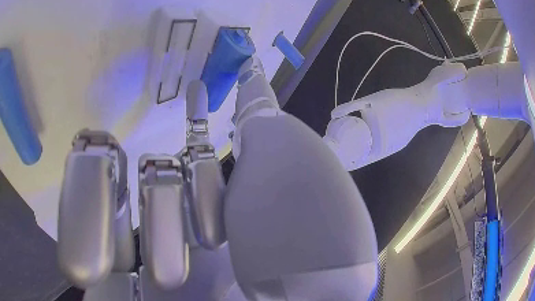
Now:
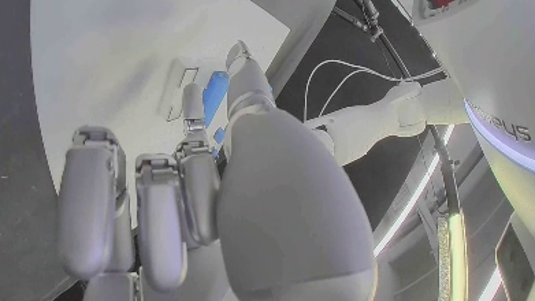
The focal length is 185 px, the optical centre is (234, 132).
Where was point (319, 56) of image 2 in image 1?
[352, 29]
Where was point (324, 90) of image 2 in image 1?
[359, 69]
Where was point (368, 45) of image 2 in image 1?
[407, 18]
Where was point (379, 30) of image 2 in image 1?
[419, 1]
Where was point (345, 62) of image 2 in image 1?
[383, 35]
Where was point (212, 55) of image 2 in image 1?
[221, 6]
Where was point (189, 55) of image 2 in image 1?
[182, 3]
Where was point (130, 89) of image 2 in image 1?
[90, 58]
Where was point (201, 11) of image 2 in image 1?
out of view
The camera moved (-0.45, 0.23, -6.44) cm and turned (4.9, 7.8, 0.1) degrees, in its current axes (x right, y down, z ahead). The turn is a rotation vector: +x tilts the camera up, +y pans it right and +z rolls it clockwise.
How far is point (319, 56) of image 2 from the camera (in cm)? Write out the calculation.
Same point in image 1: (352, 29)
Lens distortion: too large to triangulate
Estimated depth ≈ 68.2 cm
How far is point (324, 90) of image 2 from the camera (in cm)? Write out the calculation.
Same point in image 1: (359, 69)
Lens distortion: too large to triangulate
Estimated depth ≈ 69.8 cm
